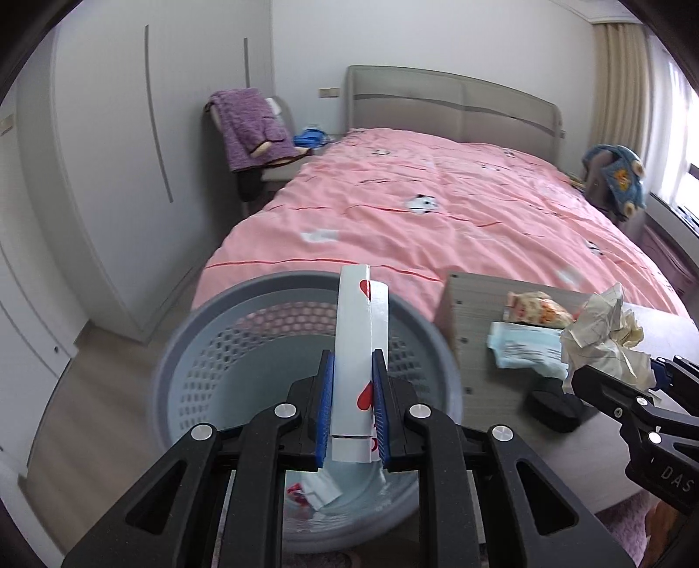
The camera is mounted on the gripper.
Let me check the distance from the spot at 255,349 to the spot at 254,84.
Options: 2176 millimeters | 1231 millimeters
2176 millimeters
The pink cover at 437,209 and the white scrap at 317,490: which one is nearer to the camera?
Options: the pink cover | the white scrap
the white scrap
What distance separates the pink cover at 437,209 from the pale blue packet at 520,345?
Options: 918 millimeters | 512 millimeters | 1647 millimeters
512 millimeters
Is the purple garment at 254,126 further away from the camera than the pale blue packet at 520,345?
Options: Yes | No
Yes
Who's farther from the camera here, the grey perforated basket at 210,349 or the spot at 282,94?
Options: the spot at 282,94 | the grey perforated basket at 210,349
the spot at 282,94
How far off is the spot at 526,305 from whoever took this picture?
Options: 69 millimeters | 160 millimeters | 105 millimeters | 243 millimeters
243 millimeters
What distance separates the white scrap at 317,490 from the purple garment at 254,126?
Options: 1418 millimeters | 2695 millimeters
1418 millimeters
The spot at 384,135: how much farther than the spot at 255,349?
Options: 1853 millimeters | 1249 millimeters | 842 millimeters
1249 millimeters
